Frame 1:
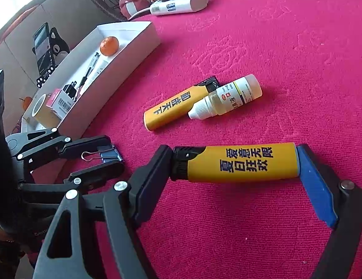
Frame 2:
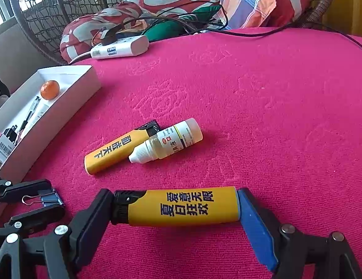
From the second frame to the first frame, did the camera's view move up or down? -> Down
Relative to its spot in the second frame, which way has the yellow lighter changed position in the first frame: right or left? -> Right
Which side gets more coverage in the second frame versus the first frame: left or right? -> Right
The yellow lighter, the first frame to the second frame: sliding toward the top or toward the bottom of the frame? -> Toward the bottom
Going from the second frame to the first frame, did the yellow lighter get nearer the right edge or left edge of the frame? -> Right edge
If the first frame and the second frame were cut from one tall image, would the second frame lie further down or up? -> Up
